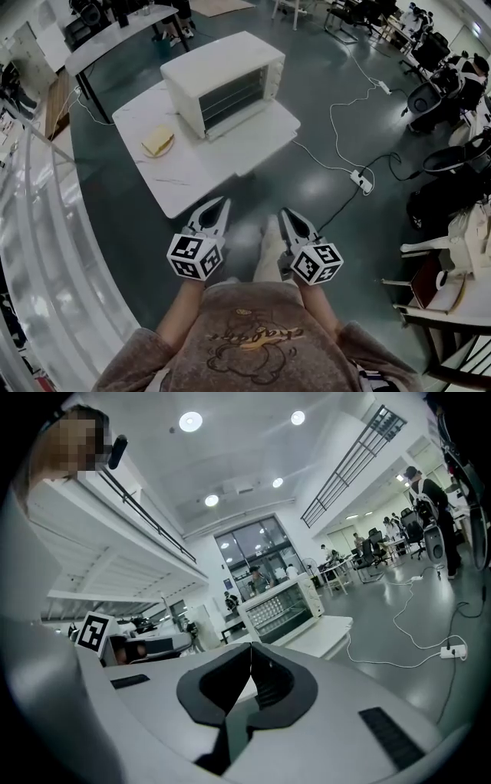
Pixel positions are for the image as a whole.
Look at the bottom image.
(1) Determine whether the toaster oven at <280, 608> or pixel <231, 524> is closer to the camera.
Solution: The toaster oven at <280, 608>.
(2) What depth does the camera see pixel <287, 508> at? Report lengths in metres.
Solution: ~5.11 metres.
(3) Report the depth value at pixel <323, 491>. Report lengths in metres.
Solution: ~3.22 metres.
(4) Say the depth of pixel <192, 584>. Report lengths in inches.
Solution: ~175 inches.
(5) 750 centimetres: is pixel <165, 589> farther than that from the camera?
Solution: No.
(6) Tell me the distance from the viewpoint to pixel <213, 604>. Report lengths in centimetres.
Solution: ~435 centimetres.
